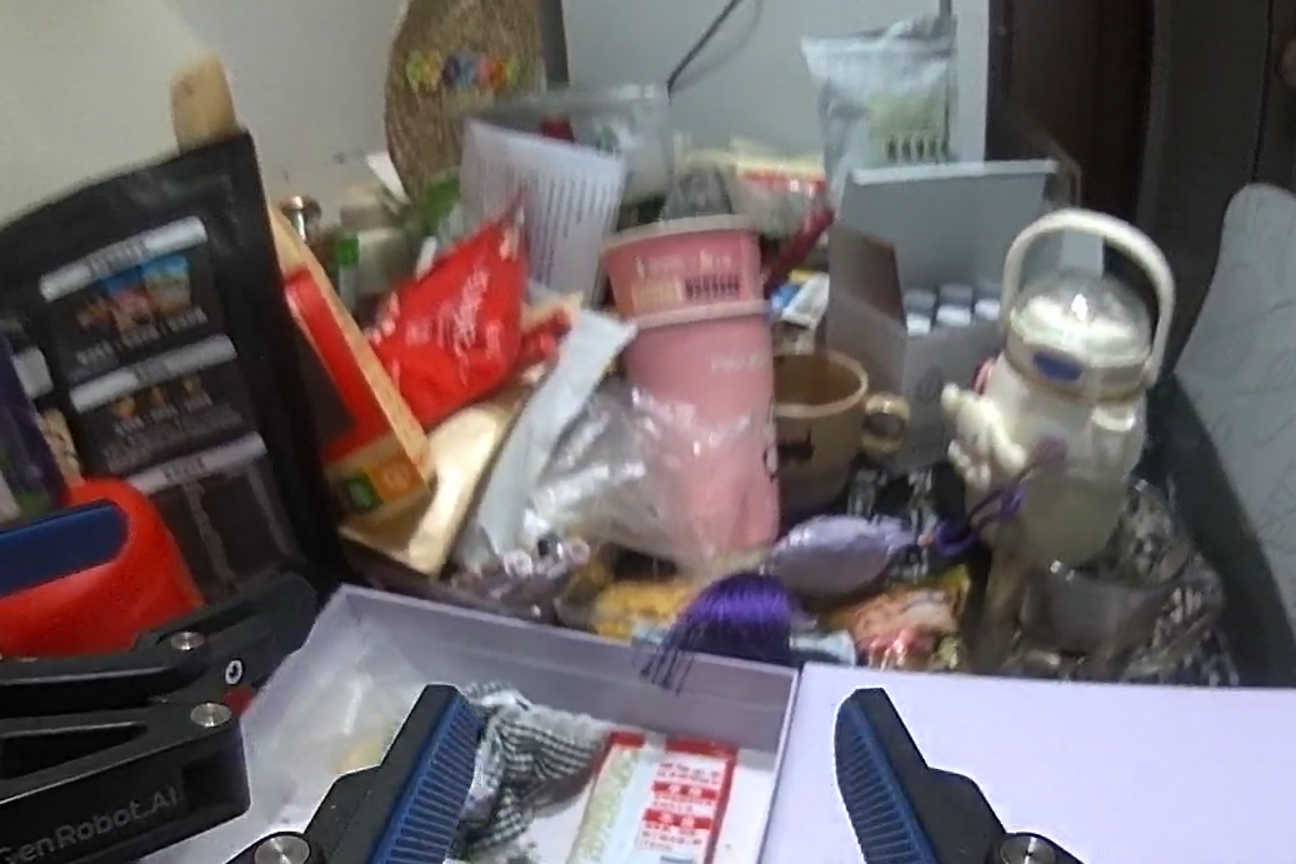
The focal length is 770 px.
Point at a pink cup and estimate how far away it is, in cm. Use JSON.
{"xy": [681, 266], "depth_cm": 36.2}
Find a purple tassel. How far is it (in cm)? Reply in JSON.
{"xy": [744, 617], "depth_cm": 31.0}
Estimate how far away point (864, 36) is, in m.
0.46
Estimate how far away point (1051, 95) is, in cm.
286.4
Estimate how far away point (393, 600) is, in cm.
34.4
